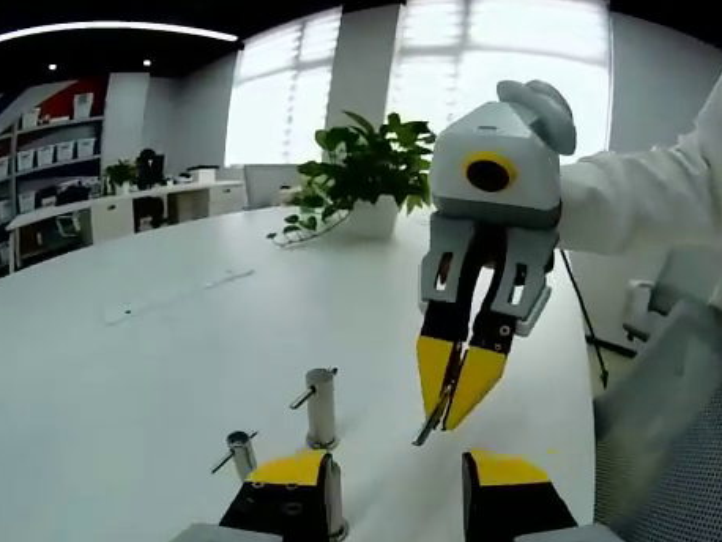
Is it more than 160 millimeters from the camera to pixel (334, 347)? Yes or no? yes
Give the depth of pixel (141, 372) relative to the camera. Give it in mm. 288
What's the distance between pixel (139, 396) and pixel (156, 249)? Give it in mm. 590
How much distance separates the camera from pixel (442, 224)? Give it in mm. 209
Estimate the camera's range to pixel (508, 331). Give it in mm. 162
Is pixel (442, 98) more remote from the camera than pixel (139, 396)? Yes or no? yes
